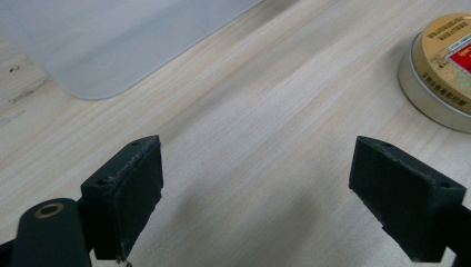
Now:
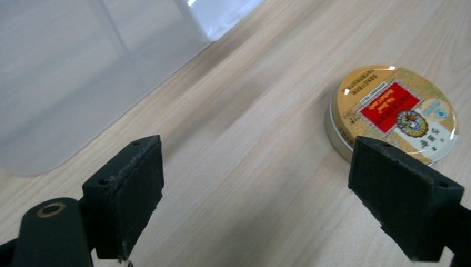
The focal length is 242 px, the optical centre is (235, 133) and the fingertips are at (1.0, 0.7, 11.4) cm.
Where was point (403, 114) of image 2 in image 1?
out of view
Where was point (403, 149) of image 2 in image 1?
out of view
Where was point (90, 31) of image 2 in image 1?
out of view
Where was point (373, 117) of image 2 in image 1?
[465, 63]
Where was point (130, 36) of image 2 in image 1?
out of view
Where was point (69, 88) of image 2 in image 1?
[130, 24]
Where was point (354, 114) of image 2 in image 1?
[443, 58]
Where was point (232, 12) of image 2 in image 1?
out of view
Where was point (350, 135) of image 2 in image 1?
[438, 78]
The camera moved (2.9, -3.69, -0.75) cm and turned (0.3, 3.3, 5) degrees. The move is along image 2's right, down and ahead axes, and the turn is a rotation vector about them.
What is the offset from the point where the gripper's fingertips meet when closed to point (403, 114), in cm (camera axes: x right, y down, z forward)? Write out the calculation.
Match in image 1: out of view, so can't triangulate
Depth ≈ 14.1 cm
Right of the camera = (x - centre x) · depth / focal length = (403 - 235) · 14.1 / 242 = 9.8 cm
Down from the camera = (y - centre y) · depth / focal length = (114 - 133) · 14.1 / 242 = -1.1 cm
From the fingertips = (right, down, depth) - fingertips = (9.8, -1.1, 14.1) - (1.0, 0.7, 11.4) = (8.8, -1.8, 2.7) cm
Between the fingers? no
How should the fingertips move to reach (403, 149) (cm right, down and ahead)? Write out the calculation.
Match in image 1: out of view, so can't triangulate
Depth ≈ 13.1 cm
Right of the camera = (x - centre x) · depth / focal length = (403 - 235) · 13.1 / 242 = 9.1 cm
Down from the camera = (y - centre y) · depth / focal length = (149 - 133) · 13.1 / 242 = 0.9 cm
From the fingertips = (right, down, depth) - fingertips = (9.1, 0.9, 13.1) - (1.0, 0.7, 11.4) = (8.1, 0.2, 1.7) cm
Between the fingers? no
